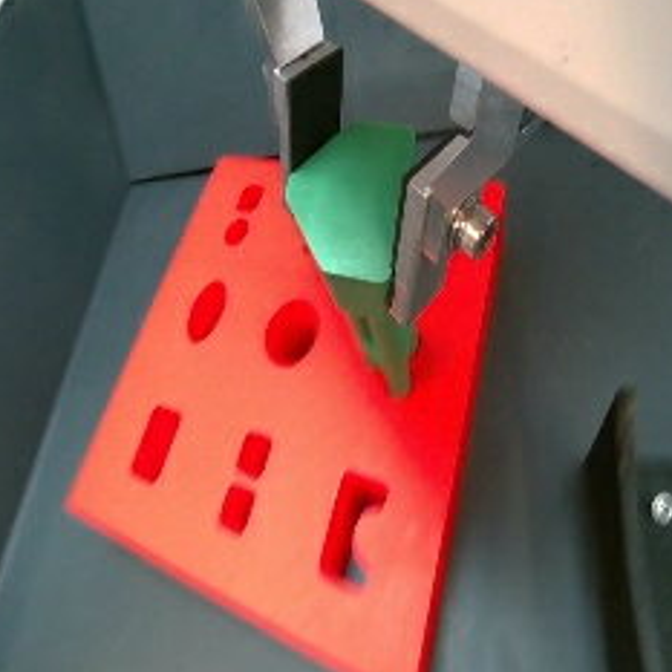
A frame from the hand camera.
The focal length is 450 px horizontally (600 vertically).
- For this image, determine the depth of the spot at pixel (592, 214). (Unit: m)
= 0.328
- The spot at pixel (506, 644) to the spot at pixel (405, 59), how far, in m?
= 0.328
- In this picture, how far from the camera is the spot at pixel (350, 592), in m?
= 0.226
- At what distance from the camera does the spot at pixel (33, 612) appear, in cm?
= 32.0
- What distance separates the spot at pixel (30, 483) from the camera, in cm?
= 36.2
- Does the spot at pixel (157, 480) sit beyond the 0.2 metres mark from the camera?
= Yes
